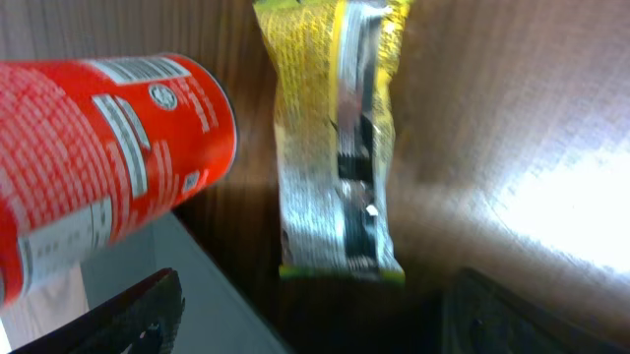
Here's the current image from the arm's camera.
**After the wrist spins the camera half a turn around its viewing axis, where would the red can located at (119, 129) be relative to the yellow-green snack packet located at (333, 38): left or right?
A. right
B. left**
A

**To push the yellow-green snack packet located at (333, 38) away from the red can located at (119, 129), which side of the yellow-green snack packet located at (333, 38) does my hand go on, right or left, from the camera's view?
A. left
B. right**
A

**Plotting raw top-origin pixel (x, y) centers on a standard y-up chart, which point sits nearer the chart's top, the red can located at (119, 129) or the yellow-green snack packet located at (333, 38)?
A. the red can
B. the yellow-green snack packet**
A

